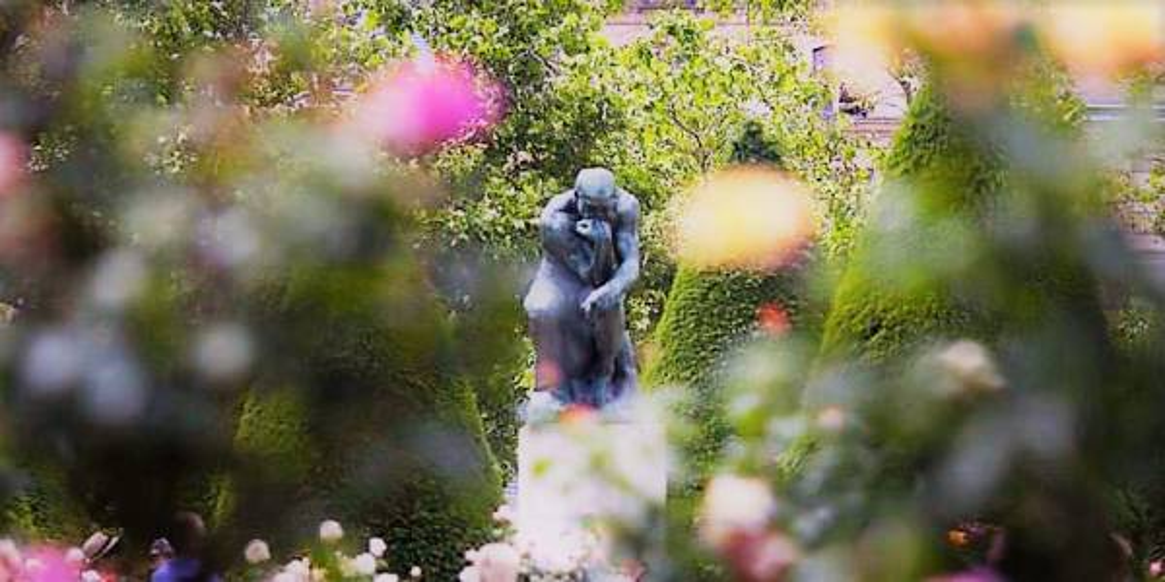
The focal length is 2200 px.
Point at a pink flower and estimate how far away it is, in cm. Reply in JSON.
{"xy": [426, 105], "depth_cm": 143.2}
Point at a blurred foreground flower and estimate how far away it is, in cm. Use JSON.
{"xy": [744, 220], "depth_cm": 126.6}
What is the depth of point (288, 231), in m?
1.29
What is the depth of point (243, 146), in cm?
137.0
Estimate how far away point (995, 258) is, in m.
0.89
